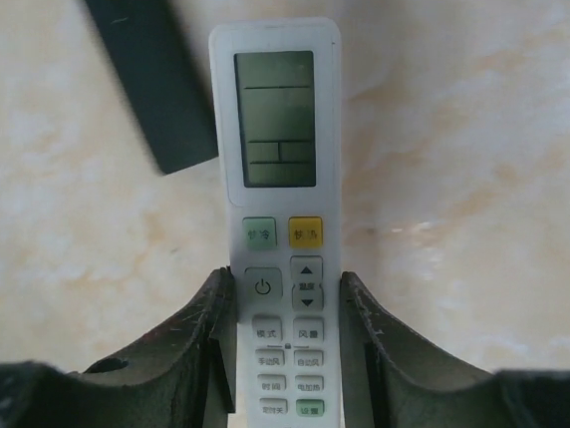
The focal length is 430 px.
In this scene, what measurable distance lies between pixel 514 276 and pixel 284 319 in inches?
3.84

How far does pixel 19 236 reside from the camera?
27.7cm

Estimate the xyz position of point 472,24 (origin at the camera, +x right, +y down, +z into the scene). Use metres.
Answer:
(0.064, -0.065, 0.145)

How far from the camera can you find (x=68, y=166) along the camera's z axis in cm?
23.9

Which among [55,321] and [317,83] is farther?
[55,321]

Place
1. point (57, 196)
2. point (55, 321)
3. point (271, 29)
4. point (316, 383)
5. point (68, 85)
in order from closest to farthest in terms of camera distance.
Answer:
1. point (271, 29)
2. point (316, 383)
3. point (68, 85)
4. point (57, 196)
5. point (55, 321)

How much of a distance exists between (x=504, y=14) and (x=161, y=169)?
0.149 metres

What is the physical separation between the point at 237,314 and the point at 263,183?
38mm

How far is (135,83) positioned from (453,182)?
0.462ft

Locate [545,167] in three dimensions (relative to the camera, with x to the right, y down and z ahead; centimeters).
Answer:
(9.4, -1.7, 15.2)

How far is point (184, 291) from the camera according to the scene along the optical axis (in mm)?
241

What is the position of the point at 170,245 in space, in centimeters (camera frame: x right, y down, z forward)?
(-6.1, 1.7, 23.3)

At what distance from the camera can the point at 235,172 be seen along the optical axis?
128 mm

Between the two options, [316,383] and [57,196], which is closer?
[316,383]

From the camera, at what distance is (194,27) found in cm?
18.3

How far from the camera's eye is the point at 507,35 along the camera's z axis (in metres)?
0.142

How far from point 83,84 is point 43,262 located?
0.413 ft

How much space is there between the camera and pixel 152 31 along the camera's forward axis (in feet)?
0.582

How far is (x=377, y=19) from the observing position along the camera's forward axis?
0.155 meters

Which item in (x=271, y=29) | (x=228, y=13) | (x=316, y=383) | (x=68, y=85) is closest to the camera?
(x=271, y=29)

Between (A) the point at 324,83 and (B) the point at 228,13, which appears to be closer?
(A) the point at 324,83

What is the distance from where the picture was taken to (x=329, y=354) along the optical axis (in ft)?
0.480

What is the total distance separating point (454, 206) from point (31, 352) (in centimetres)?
31.7
